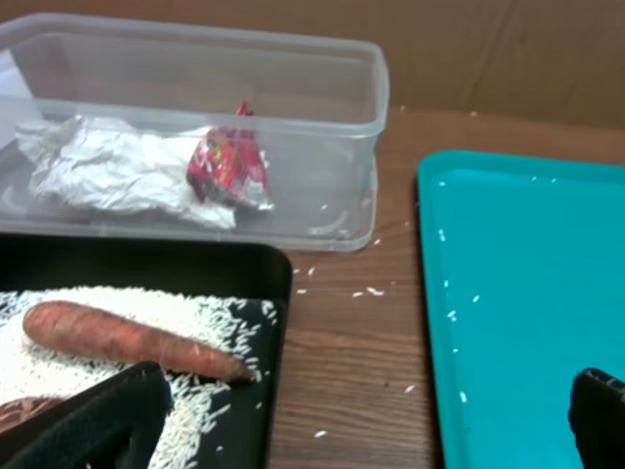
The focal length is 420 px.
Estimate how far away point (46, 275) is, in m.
0.262
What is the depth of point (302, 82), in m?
0.408
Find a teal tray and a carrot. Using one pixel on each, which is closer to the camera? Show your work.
Teal tray: at (602, 269), depth ≈ 33.4 cm
Carrot: at (76, 330), depth ≈ 22.0 cm
Depths: 22.0 < 33.4
Answer: carrot
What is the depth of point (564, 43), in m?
0.547
